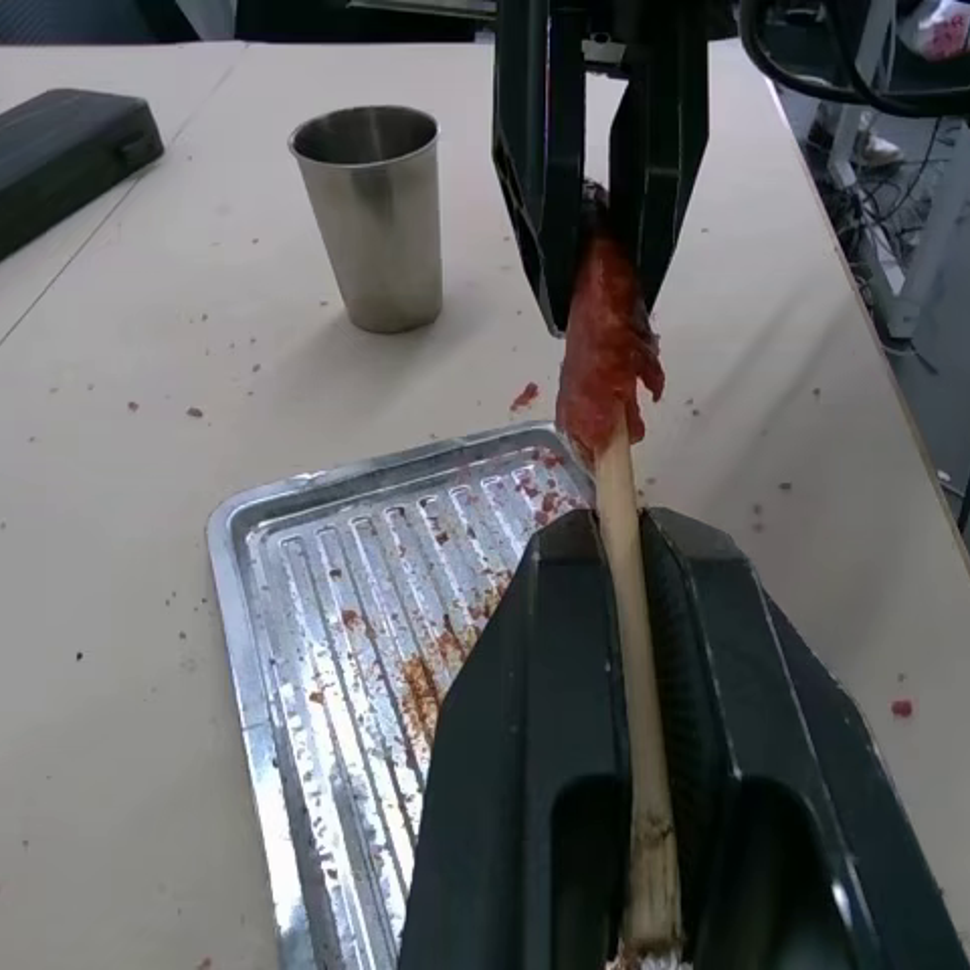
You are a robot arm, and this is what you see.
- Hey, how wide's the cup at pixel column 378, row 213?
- About 0.050 metres
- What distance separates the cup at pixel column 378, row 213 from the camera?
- About 0.321 metres
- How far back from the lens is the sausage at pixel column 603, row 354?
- About 0.118 metres
